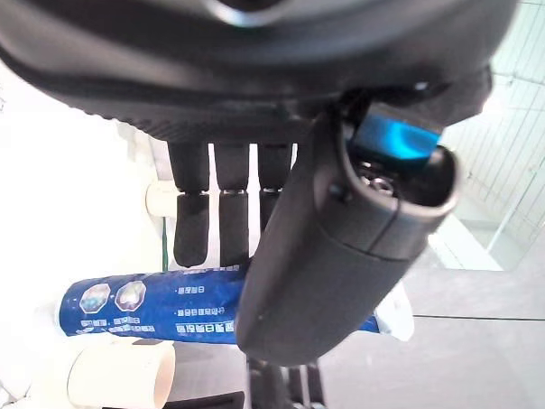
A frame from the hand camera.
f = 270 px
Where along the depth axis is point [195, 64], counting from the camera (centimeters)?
Around 4.7 cm.
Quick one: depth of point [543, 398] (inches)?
Approximately 24.8 in.
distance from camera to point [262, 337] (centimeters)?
Roughly 7.3 cm from the viewpoint.
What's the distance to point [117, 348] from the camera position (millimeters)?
Point [117, 348] sits about 375 mm away.
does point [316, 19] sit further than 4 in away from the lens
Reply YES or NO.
NO
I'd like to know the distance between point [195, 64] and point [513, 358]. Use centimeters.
That's roughly 96.8 cm.
